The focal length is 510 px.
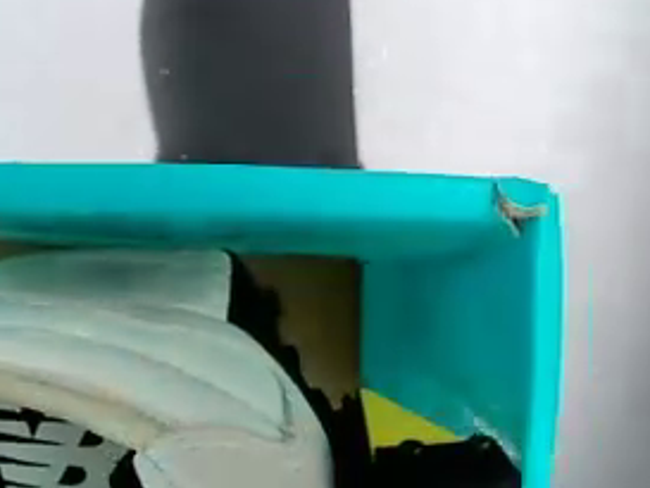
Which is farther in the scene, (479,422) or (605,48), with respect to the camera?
(605,48)

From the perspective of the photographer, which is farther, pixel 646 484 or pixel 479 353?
pixel 646 484

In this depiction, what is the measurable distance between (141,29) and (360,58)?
10.5 centimetres

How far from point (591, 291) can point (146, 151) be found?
23.4 cm

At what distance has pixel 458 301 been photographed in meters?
0.117

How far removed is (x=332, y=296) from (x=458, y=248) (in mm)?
110

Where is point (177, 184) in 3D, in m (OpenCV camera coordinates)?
(-0.023, -0.009, 0.076)

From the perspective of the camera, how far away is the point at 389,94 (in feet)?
0.744

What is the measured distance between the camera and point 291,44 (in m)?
0.220

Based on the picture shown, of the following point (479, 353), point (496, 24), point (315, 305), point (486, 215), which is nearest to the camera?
point (486, 215)

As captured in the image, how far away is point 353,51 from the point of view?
224 millimetres

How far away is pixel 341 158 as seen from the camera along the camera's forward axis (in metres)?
0.223

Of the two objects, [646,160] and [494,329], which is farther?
[646,160]

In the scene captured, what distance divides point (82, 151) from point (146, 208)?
15.6 cm

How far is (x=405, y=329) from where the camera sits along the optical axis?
6.19 inches

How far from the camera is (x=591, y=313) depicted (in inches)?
9.61

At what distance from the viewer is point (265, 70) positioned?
0.218m

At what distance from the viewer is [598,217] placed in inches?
9.67

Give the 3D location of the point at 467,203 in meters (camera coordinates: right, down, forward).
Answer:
(0.024, -0.007, 0.084)

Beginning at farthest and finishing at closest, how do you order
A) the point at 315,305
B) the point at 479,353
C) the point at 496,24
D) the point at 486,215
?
the point at 496,24, the point at 315,305, the point at 479,353, the point at 486,215

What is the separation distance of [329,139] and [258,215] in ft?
0.488

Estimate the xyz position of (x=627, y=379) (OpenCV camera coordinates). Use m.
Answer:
(0.176, 0.083, 0.250)

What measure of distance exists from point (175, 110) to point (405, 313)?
134mm
